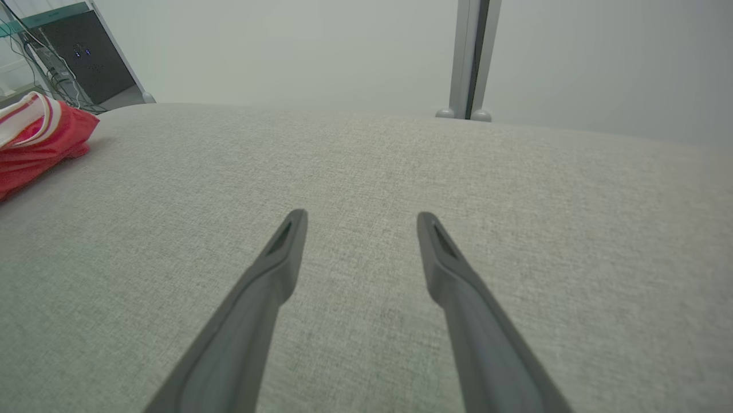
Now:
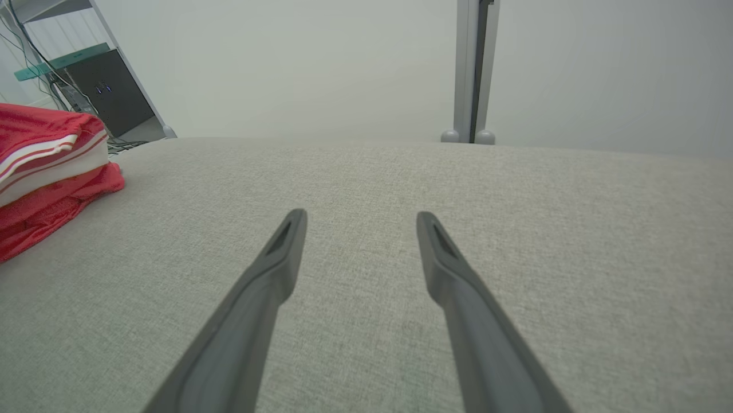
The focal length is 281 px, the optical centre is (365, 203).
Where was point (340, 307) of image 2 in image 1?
[312, 290]
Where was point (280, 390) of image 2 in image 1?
hidden
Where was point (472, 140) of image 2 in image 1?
[468, 117]
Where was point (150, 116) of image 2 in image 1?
[130, 84]
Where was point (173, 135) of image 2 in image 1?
[151, 101]
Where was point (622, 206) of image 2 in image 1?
[628, 191]
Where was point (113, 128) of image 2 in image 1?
[92, 95]
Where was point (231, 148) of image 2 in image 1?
[208, 114]
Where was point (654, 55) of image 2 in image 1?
[663, 37]
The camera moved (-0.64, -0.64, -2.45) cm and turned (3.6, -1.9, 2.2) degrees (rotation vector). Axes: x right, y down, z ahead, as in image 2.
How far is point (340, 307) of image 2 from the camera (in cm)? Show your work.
Match in image 1: (312, 290)
Lens distortion: small
With the camera's turn undone = (312, 290) rotated by (-3.6, 1.9, -2.2) degrees = (324, 311)
Disparity in x = 324 - 340 = -16 px
Pixels from centre = 324 - 365 = -41 px
Depth = (focal length × move right - pixels from centre × move ahead) / disparity = (281 × (-0.64) - (-41) × (-2.45)) / (-16) = (-179.84 - 100.45) / (-16) = -280.29 / (-16) = 17.5 cm
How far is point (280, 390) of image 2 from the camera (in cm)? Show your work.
Match in image 1: hidden, so can't triangulate
Depth ≈ 14.5 cm
